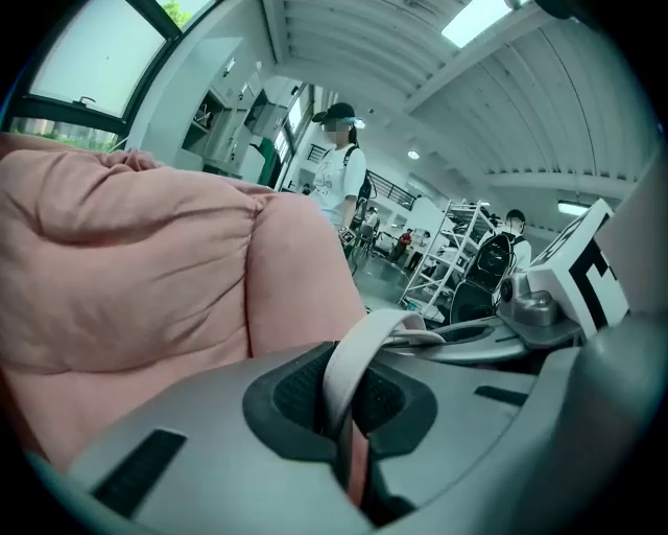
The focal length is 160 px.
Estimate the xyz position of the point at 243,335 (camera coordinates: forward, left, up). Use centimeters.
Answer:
(19.7, 12.6, -10.1)

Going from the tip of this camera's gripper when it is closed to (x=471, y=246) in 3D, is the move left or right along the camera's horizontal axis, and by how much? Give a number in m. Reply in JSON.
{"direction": "right", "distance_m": 2.015}

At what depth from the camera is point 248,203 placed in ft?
0.671

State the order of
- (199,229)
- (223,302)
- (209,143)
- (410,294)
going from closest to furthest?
1. (199,229)
2. (223,302)
3. (209,143)
4. (410,294)

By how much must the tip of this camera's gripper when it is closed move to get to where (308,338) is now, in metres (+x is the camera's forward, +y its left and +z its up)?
(0.088, 0.040, -0.044)

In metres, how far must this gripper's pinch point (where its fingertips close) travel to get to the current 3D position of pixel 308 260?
0.138

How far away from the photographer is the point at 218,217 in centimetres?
15.9

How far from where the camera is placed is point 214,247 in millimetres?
158

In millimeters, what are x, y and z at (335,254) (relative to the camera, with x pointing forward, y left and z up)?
(257, -5, 17)

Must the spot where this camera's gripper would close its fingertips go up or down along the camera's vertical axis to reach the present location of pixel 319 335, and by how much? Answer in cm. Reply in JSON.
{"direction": "down", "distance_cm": 4.2}

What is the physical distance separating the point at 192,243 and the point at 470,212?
9.317ft

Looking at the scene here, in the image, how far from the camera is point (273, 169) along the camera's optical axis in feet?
8.359

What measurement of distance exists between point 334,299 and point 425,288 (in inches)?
109.36

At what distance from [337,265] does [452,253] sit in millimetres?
2542

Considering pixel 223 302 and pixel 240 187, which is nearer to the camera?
pixel 223 302

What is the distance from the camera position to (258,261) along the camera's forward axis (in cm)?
21.2

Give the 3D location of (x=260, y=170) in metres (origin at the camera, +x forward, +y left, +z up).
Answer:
(1.858, 0.975, 1.272)

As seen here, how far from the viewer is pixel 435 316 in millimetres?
2104

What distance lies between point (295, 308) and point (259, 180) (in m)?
2.483

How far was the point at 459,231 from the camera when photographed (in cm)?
203.6

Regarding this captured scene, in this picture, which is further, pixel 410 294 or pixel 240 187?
pixel 410 294

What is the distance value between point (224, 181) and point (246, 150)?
1762 millimetres

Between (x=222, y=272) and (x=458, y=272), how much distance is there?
109.41 inches

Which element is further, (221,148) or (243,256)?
(221,148)

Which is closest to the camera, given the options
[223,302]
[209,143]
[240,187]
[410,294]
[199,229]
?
[199,229]

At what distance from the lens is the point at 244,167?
4.800 feet

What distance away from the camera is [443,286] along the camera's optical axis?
1959 mm
